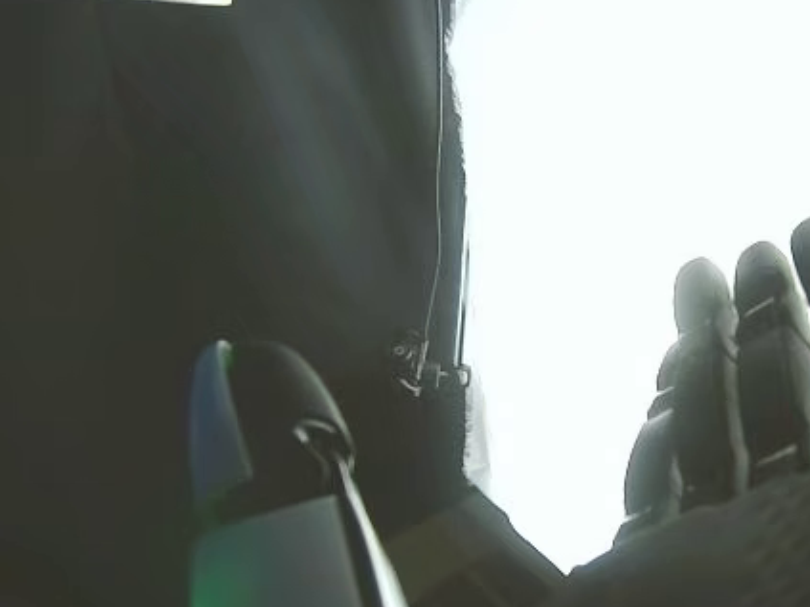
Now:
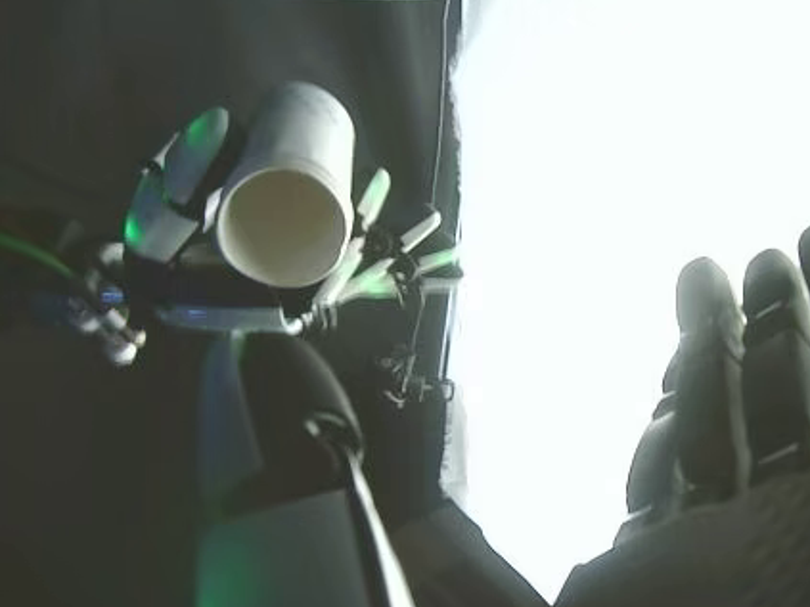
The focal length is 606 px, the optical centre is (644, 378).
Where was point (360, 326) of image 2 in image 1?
[371, 312]
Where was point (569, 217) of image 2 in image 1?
[576, 187]
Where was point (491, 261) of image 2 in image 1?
[499, 240]
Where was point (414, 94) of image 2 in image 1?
[411, 71]
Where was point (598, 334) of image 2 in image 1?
[612, 307]
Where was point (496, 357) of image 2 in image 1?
[511, 339]
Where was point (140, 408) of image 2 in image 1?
[159, 408]
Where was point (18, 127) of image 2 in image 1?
[16, 129]
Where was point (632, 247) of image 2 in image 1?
[643, 213]
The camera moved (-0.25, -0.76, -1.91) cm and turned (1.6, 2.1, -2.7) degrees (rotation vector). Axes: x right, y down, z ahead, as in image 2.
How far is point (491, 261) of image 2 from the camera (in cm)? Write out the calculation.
In image 1: (499, 240)
Lens distortion: small
Corrected for the turn = (499, 240) rotated by (-1.6, -2.1, 2.7) degrees = (483, 249)
Parallax in y = 249 − 261 = -12 px
Pixels from centre = 249 − 378 = -129 px
Depth = (focal length × move down − pixels from centre × move ahead) ÷ parallax = (606 × (-0.76) − (-129) × (-1.91)) ÷ (-12) = (-460.56 − 246.39) ÷ (-12) = -706.95 ÷ (-12) = 58.9 cm
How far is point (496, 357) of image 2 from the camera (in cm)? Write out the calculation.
In image 1: (511, 339)
Lens distortion: small
Corrected for the turn = (511, 339) rotated by (-1.6, -2.1, 2.7) degrees = (489, 349)
Parallax in y = 349 − 357 = -8 px, too small to triangulate
Depth ≈ 65.4 cm
